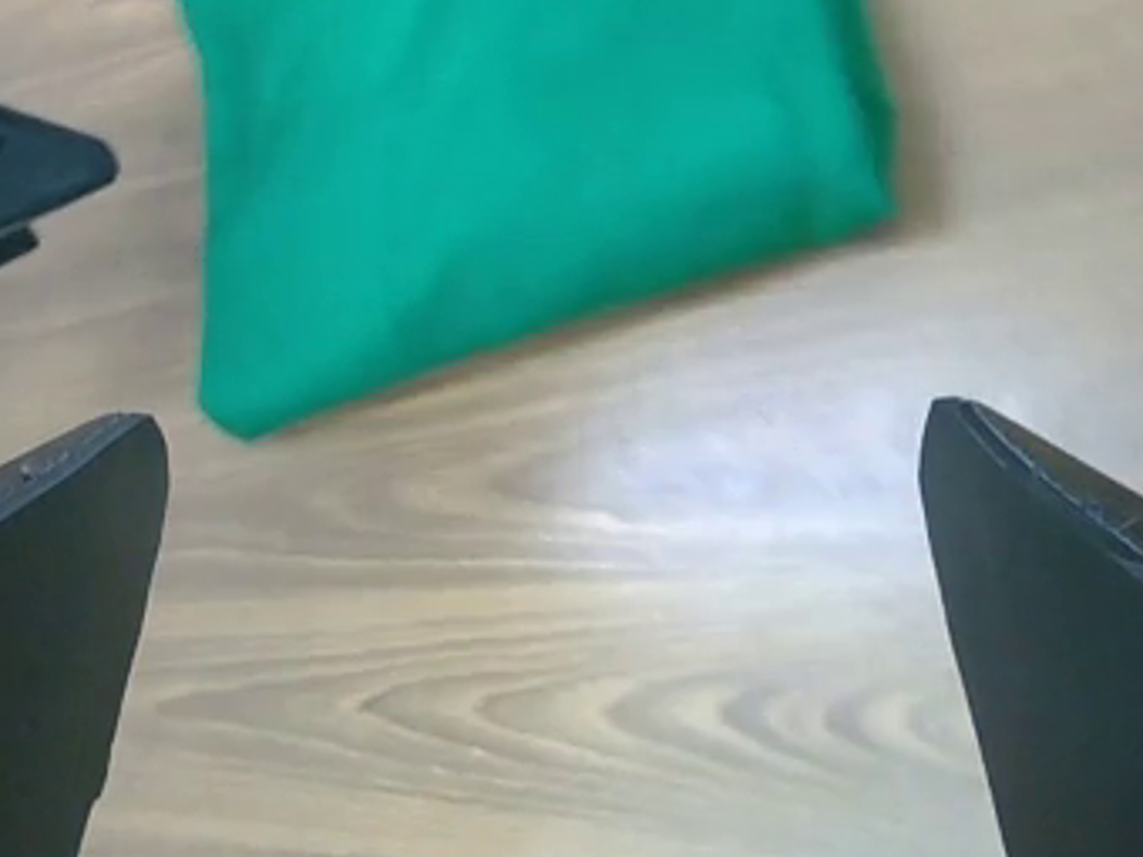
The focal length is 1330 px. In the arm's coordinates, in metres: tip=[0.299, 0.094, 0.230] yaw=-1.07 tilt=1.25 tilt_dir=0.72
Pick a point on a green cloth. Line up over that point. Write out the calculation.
Green cloth: at (529, 31)
Spot straight below the gripper: (1051, 567)
Offset right in the image ≈ -0.121 m
Offset up in the image ≈ 0.158 m
Image right, in the arm's axes = (cos(yaw), sin(yaw)) = (cos(-1.07), sin(-1.07)) = (0.480, -0.877)
Image up, in the arm's axes = (-sin(yaw), cos(yaw)) = (0.877, 0.480)
Move = offset right × image right + offset up × image up = -0.121 × (0.480, -0.877) + 0.158 × (0.877, 0.480) = (0.080, 0.182) m
New position = tip + move = (0.299, 0.094) + (0.080, 0.182) = (0.379, 0.276) m
Length of the move = √(0.080² + 0.182²) = 0.199 m
Lined up to begin with (within 0.02 m)? 0.199 ≥ 0.02, so no
